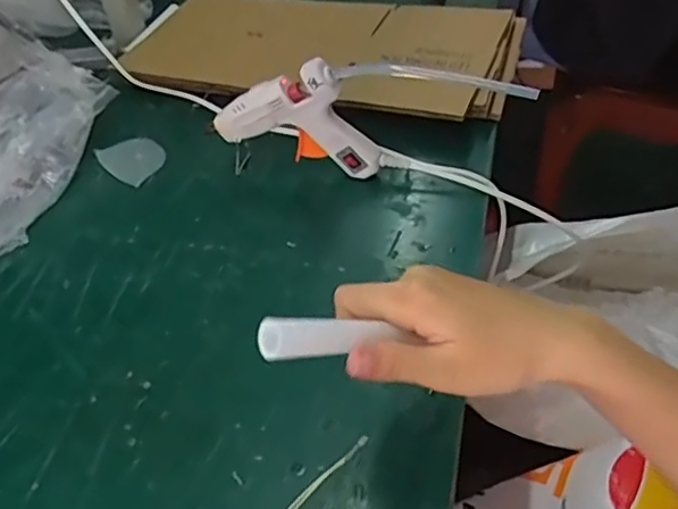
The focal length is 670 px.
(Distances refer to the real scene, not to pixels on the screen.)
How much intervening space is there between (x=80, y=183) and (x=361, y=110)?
27.7cm

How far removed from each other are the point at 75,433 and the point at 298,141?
312mm

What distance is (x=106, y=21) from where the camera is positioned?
82.9 centimetres

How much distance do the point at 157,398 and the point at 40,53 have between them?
1.257 ft

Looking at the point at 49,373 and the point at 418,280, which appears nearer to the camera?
the point at 418,280

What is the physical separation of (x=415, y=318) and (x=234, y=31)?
0.551 m

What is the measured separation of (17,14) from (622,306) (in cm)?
82.1

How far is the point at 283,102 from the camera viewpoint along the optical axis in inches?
21.71

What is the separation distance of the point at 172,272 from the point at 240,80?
297 mm

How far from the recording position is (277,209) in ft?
1.913

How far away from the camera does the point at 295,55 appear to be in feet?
2.473

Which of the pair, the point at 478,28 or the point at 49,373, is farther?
the point at 478,28

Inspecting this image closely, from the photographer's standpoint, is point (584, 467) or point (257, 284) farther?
point (584, 467)

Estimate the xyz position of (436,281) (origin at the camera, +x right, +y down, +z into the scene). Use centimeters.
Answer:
(4.9, 1.3, 33.5)

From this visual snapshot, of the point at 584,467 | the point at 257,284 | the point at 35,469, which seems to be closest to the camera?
the point at 35,469

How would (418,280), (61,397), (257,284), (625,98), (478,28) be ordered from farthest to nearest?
1. (625,98)
2. (478,28)
3. (257,284)
4. (61,397)
5. (418,280)

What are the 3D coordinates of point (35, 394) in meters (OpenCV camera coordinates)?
(-0.209, 0.097, 0.459)

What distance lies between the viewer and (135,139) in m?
0.667

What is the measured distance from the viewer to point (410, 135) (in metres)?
0.654

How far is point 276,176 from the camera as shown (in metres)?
0.610

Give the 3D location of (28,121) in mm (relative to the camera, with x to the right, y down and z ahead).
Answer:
(-293, -126, 627)

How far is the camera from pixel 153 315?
1.655ft

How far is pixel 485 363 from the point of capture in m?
0.322
